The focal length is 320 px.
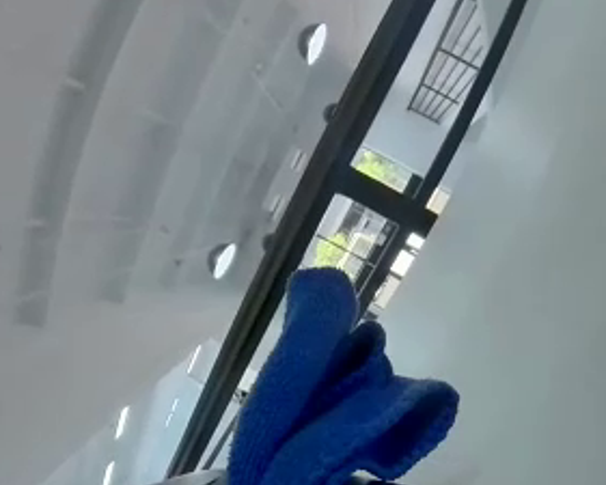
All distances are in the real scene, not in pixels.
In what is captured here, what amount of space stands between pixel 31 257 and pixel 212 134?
3160mm

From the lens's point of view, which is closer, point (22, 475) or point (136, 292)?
point (22, 475)

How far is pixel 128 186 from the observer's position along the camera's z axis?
4.009m

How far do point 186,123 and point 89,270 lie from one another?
2.424m

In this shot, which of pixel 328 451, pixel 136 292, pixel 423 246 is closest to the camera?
pixel 328 451

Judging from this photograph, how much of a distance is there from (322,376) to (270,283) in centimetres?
62.9

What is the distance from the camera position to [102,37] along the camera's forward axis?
2884mm

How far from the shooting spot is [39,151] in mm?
2736

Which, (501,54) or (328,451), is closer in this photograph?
(328,451)

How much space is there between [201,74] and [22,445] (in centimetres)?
501.1

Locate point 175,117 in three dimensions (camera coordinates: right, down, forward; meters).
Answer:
(-1.680, -1.755, 4.287)

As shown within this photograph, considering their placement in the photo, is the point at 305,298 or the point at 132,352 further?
the point at 132,352

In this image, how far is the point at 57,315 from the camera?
3.456 m

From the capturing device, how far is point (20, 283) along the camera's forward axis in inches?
113.99

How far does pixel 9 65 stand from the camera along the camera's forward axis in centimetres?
207.4

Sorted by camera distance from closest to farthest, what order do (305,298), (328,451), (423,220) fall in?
(328,451) < (305,298) < (423,220)

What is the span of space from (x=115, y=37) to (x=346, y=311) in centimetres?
415.5

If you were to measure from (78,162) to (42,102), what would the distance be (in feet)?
2.641

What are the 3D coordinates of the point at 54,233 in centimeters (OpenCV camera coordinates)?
(-280.3, -22.3, 320.1)

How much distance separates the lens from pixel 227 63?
4.616 metres

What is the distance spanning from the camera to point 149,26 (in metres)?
3.305

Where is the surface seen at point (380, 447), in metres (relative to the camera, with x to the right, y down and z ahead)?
(0.024, 0.059, 0.083)

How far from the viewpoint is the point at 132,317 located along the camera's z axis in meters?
4.515
